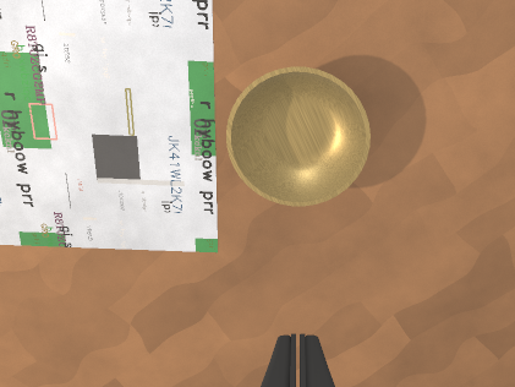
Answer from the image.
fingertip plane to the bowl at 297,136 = 178 millimeters.
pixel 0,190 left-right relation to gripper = Left.
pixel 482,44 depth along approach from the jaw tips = 181 millimeters.
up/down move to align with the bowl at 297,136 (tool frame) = 20 millimeters up.
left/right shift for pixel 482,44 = 121 millimeters to the right.
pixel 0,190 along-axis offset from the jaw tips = 185 millimeters.
